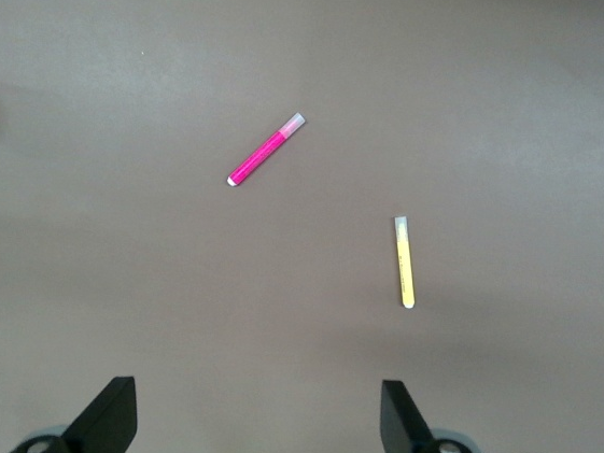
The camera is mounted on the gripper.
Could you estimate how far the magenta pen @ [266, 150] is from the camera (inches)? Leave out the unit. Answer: 22.4
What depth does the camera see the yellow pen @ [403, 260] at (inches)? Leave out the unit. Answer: 23.4
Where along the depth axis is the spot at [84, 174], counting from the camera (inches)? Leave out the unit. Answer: 22.7
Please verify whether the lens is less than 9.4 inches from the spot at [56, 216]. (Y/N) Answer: N
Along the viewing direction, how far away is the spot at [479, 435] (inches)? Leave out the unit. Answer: 25.1
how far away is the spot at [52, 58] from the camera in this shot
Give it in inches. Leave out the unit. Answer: 21.9
